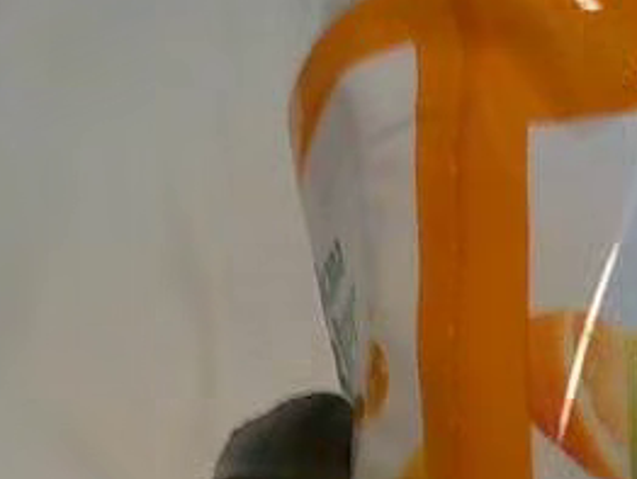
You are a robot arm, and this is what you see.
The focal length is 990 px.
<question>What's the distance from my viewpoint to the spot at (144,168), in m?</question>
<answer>0.522 metres</answer>
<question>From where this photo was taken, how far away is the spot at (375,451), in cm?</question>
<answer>7.5 centimetres</answer>
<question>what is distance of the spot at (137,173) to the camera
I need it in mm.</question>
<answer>520 millimetres</answer>
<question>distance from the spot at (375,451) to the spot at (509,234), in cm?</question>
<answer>2.0 centimetres</answer>
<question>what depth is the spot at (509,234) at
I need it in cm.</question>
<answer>7.5 centimetres</answer>
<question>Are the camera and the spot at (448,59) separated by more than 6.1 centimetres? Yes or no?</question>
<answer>Yes</answer>
